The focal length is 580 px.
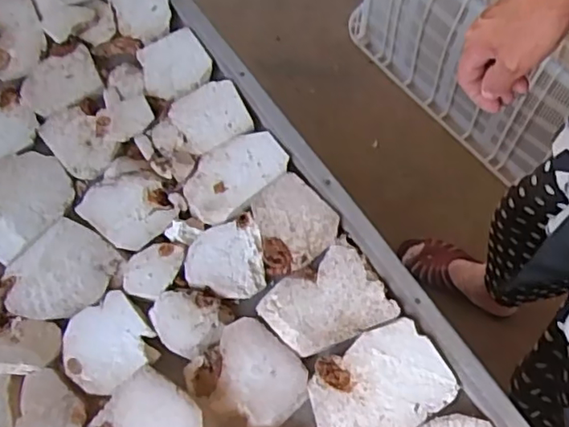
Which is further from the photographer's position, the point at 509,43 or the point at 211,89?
the point at 211,89

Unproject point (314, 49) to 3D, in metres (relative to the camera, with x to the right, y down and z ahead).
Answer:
(0.066, -0.362, 1.284)

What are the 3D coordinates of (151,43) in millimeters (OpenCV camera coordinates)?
(-124, -159, 544)

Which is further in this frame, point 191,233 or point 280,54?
point 280,54

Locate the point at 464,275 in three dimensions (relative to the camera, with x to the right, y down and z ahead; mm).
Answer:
(313, 108, 1011)

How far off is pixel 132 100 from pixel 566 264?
0.372m

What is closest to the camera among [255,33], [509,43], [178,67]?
[509,43]

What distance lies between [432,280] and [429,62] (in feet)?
1.406

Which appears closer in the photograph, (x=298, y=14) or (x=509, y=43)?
(x=509, y=43)

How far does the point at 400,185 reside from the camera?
1.146m

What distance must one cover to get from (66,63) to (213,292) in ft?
0.873

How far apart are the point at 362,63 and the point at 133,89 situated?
33.38 inches

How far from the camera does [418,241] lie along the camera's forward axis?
1095 millimetres

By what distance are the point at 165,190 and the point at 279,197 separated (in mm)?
98

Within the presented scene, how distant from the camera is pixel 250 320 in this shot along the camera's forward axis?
44.0 cm

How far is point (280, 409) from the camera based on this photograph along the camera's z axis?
1.346 ft

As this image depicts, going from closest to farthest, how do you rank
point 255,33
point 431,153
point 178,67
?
point 178,67 < point 431,153 < point 255,33

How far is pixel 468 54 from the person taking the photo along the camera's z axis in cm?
46.4

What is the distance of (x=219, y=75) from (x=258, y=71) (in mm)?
691

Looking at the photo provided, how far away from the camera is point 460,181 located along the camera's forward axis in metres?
1.143

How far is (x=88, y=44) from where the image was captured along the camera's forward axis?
55.0cm

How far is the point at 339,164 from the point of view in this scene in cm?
116.1

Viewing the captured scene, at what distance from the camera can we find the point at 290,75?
3.985 ft
